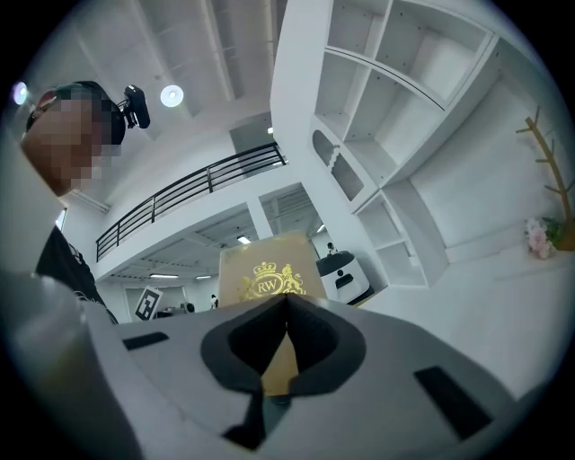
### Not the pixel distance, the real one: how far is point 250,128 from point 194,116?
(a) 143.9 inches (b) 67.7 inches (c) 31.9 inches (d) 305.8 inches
(b)

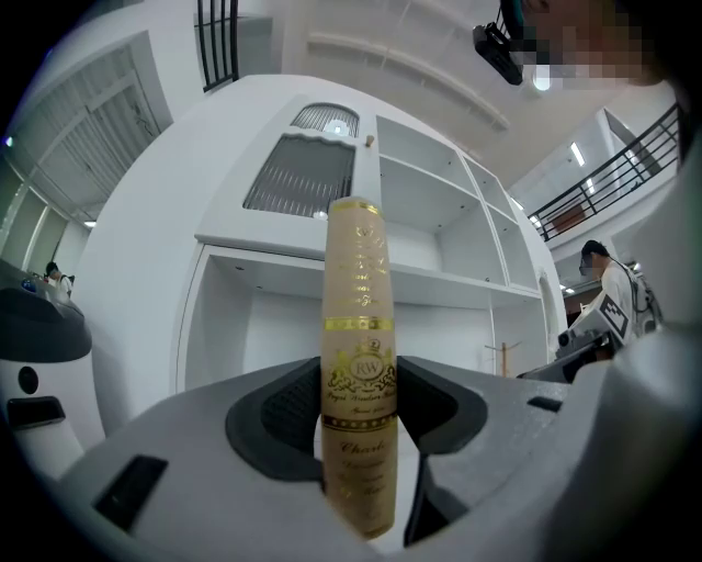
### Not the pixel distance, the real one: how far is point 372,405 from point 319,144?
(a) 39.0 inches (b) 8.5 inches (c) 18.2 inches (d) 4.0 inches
(c)

